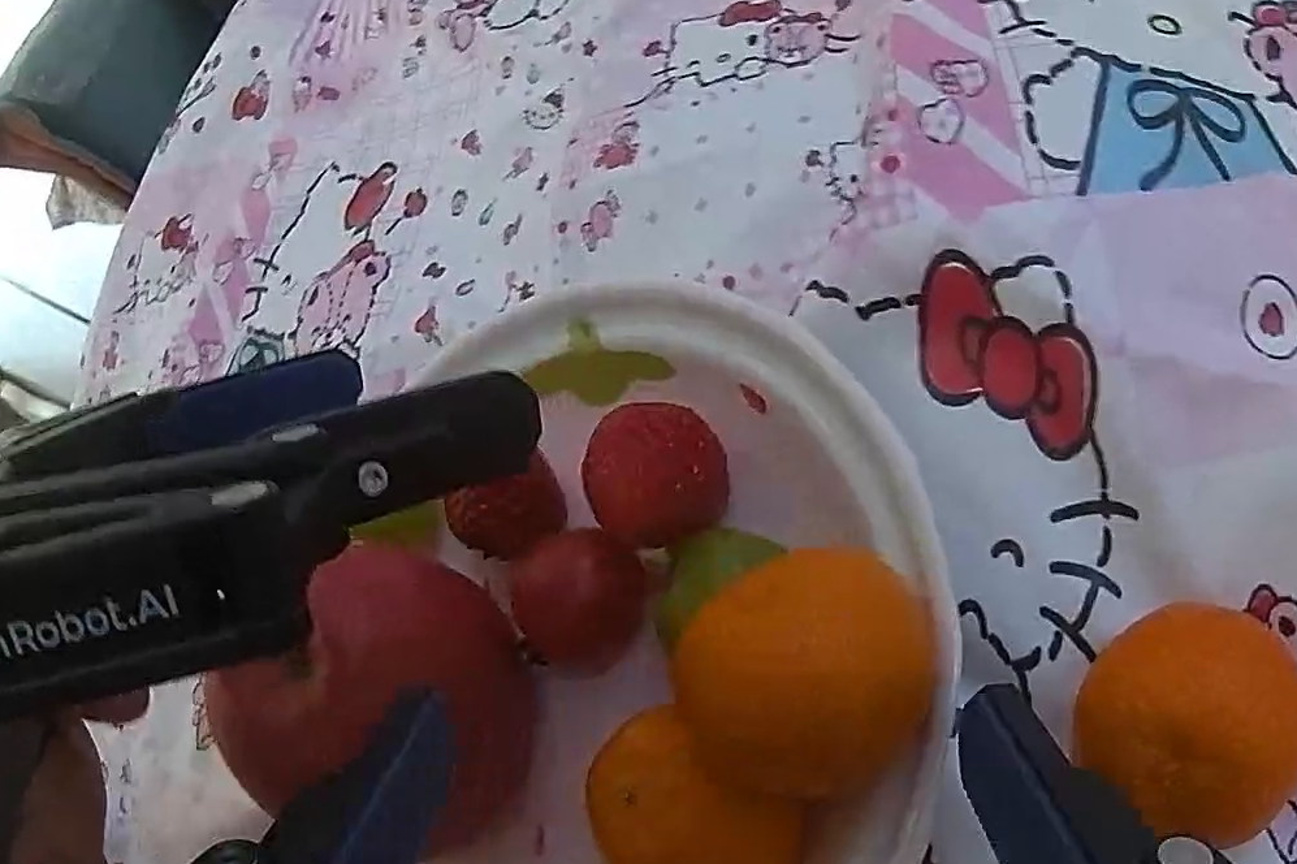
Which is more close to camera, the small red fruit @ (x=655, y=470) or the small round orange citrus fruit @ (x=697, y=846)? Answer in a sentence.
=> Of the small red fruit @ (x=655, y=470) and the small round orange citrus fruit @ (x=697, y=846), the one in front from the camera's view is the small round orange citrus fruit.
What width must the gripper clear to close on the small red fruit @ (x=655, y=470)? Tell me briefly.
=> In reality, the small red fruit @ (x=655, y=470) is 1.3in wide.
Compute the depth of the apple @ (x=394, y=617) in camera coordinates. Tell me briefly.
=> In camera coordinates, the apple @ (x=394, y=617) has a depth of 6.5in.
